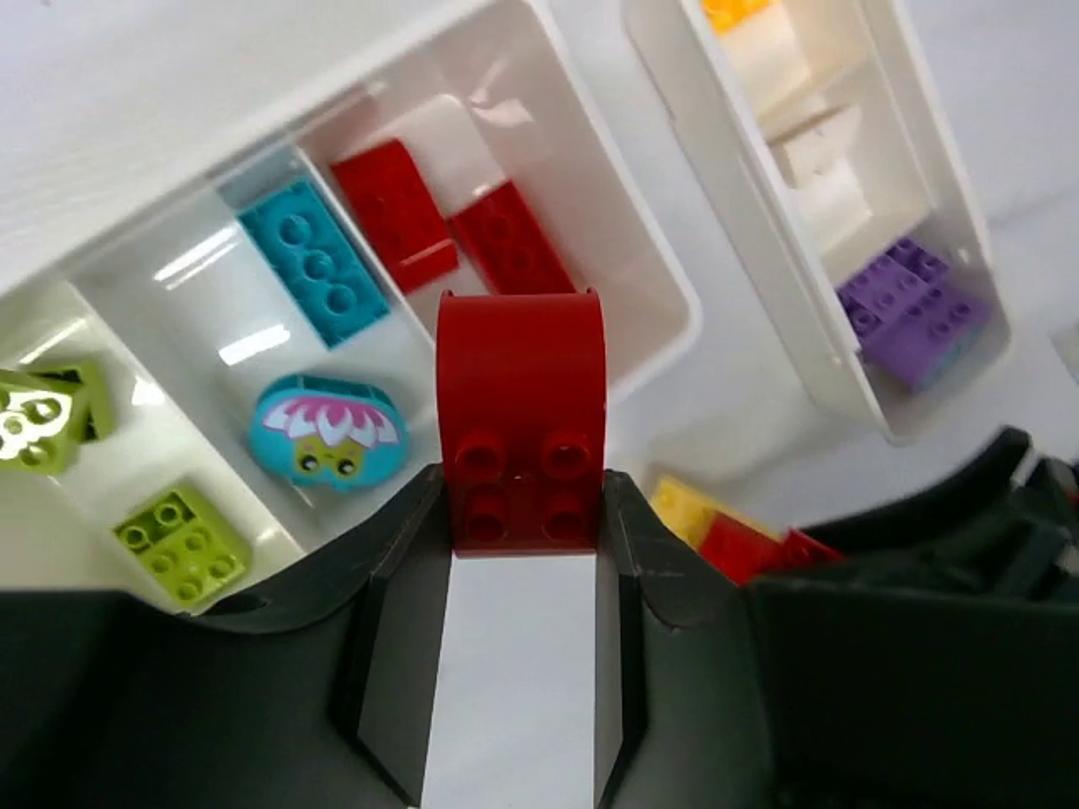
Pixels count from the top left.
Prompt: To pan the camera from the lime brick at (177, 535) toward the purple brick at (946, 321), which way should it turn, left or right? Answer in JSON.
Response: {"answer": "right"}

Prompt: Would pushing the purple brick at (946, 321) toward the lime brick at (177, 535) send it rightward in this image? Answer in JSON.
Response: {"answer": "no"}

